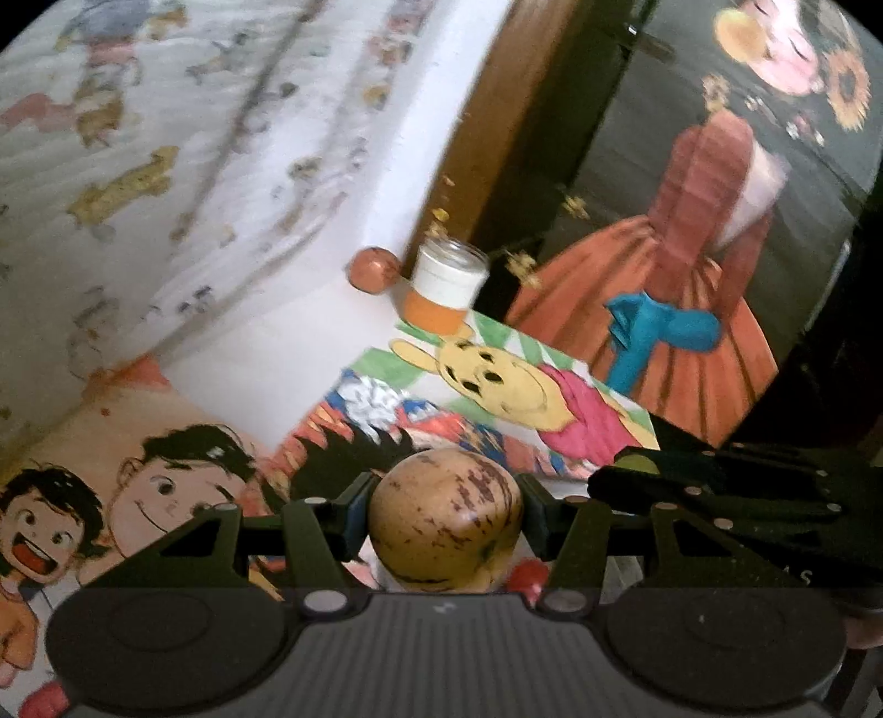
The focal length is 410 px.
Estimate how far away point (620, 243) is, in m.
0.680
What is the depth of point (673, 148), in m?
0.567
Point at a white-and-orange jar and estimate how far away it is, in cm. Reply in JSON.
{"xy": [446, 288], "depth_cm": 46.5}
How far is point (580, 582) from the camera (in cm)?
6.5
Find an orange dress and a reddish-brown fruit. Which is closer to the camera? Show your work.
Orange dress: at (690, 276), depth: about 66.7 cm
Reddish-brown fruit: at (373, 269), depth: about 50.7 cm
Comparison: 50.7 < 66.7
Closer: reddish-brown fruit
